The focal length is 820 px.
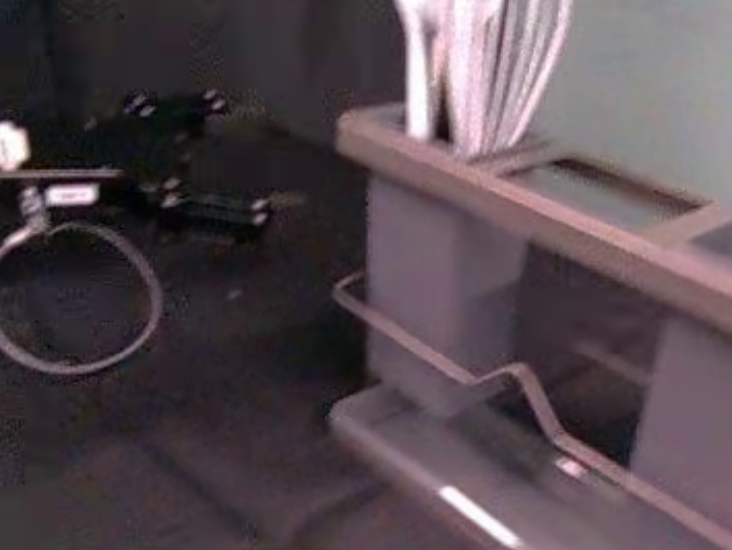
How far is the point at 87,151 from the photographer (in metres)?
0.410

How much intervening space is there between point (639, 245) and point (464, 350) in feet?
0.395

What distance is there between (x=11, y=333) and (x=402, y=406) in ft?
0.789

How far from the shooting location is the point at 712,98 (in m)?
0.792

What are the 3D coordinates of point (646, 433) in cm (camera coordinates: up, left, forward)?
(-5.4, -9.6, 26.7)

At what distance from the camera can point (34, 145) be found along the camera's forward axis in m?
0.406

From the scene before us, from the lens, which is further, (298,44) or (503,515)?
(298,44)

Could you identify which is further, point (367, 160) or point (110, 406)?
point (110, 406)

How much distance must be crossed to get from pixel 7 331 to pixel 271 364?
6.25 inches

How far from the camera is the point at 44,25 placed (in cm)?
78.9

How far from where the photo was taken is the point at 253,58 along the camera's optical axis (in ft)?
2.910

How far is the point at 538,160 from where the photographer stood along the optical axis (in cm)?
31.3

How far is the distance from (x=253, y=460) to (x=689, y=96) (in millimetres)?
624

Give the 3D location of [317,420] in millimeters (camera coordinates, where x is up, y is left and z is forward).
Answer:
(-76, 25, 424)

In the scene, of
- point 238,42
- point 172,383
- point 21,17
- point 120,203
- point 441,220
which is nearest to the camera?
point 441,220

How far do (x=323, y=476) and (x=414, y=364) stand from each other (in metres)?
0.074

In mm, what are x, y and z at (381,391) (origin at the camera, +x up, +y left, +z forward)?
(-61, -8, 419)

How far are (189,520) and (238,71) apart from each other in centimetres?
61.7

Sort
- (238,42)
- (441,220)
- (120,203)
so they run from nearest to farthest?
1. (441,220)
2. (120,203)
3. (238,42)

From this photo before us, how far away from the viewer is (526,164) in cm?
30.7

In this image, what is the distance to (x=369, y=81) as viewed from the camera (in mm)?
950

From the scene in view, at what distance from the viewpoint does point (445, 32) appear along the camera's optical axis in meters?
0.318
